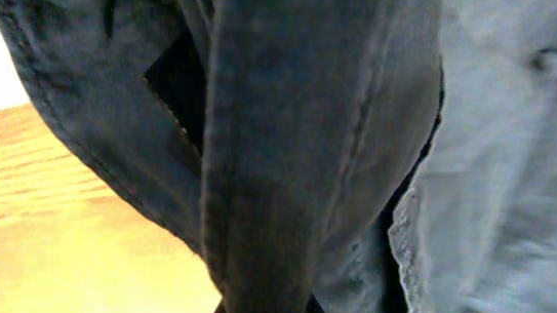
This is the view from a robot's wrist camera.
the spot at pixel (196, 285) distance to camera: 32.6 cm
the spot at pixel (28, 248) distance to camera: 34.6 cm
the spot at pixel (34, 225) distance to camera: 34.4 cm
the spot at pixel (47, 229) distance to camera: 34.3 cm
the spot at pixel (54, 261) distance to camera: 34.3 cm
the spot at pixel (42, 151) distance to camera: 34.0 cm
